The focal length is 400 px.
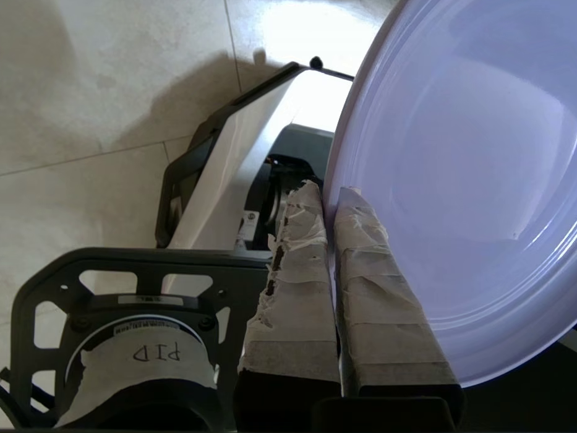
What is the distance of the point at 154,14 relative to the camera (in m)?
0.747

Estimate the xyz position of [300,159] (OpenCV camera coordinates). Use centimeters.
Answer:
(2.0, -9.9, 69.9)

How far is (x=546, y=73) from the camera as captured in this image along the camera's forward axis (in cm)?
17.2

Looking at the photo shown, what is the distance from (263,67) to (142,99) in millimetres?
253

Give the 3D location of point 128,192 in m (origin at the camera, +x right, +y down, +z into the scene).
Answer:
(-0.343, -0.052, 0.867)

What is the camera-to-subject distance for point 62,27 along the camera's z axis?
2.337 ft

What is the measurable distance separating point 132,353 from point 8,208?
0.761 m

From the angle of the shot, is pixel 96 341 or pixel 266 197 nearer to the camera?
pixel 96 341

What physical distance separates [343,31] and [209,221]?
0.510m

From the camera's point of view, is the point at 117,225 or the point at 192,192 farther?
the point at 117,225

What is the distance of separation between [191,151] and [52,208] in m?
0.377

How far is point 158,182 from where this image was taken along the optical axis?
877 millimetres

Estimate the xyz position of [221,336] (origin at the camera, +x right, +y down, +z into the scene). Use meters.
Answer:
(-0.049, 0.088, 0.292)

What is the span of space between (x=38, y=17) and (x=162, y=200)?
378 mm

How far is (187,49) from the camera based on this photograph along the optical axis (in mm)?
787

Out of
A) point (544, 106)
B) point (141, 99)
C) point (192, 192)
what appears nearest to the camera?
point (544, 106)

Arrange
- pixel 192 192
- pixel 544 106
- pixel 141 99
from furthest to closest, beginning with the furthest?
pixel 141 99
pixel 192 192
pixel 544 106

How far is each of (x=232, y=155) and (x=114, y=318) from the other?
0.446 m

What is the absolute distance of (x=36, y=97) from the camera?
74.4 cm

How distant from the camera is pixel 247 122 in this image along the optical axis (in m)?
0.644

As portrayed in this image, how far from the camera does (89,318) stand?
242 millimetres

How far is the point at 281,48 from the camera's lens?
2.762 feet

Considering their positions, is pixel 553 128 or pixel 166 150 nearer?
pixel 553 128
